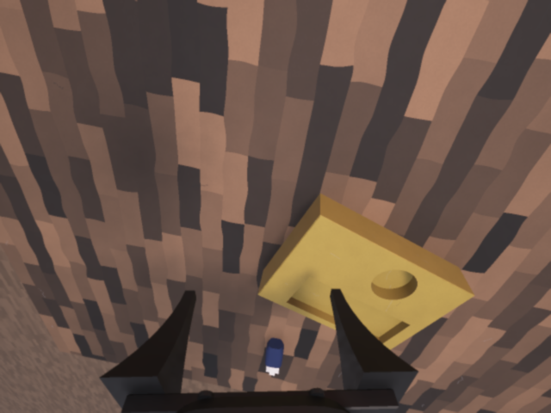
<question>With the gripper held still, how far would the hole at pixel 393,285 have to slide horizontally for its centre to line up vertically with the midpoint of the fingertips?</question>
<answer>2.9 inches</answer>
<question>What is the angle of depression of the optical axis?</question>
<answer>56 deg</answer>
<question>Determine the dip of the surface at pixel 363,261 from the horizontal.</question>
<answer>0 deg</answer>
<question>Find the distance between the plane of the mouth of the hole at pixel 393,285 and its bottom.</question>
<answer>0.3 inches</answer>
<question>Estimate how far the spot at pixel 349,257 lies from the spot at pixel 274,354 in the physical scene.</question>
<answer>5.4 inches</answer>
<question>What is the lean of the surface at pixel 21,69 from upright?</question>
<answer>90 deg</answer>
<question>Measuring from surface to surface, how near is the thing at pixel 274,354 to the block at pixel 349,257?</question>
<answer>2.6 inches</answer>
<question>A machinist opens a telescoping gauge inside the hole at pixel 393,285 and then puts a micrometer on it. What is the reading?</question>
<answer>1.0 inches</answer>
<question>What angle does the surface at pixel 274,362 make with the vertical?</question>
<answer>88 deg</answer>
